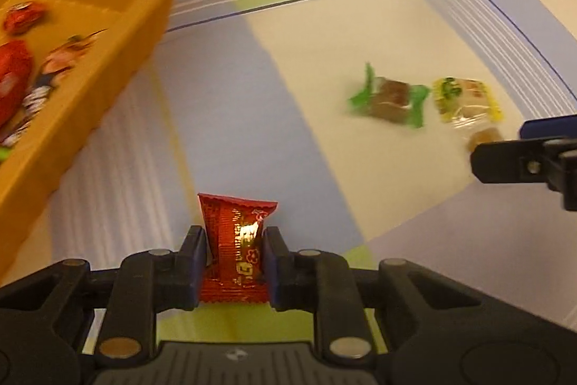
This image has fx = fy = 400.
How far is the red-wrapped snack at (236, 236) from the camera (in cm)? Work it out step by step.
True size ≈ 4.1 cm
Opposite edges: (235, 301), (237, 199)
Apparent size = √((237 - 235)² + (301 - 199)²) = 102 px
Distance = focal length × true size / apparent size = 400 × 4.1 / 102 = 16.1 cm
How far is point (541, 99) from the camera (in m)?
0.22
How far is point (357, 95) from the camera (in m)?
0.21
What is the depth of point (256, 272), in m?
0.15
